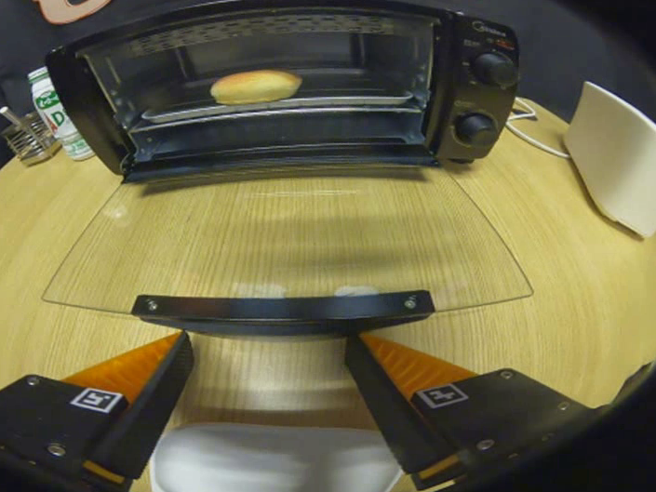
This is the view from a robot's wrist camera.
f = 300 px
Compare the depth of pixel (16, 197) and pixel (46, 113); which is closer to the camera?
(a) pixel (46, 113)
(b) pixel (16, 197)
a

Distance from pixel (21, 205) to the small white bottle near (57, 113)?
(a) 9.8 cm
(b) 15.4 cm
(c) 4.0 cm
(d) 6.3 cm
b

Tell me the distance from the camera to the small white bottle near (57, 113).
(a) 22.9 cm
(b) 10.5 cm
a

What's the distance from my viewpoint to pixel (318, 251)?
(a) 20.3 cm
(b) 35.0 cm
a

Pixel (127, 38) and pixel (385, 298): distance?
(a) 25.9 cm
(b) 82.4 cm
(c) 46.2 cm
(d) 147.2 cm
a

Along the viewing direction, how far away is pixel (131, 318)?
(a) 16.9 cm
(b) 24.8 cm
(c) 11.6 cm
a

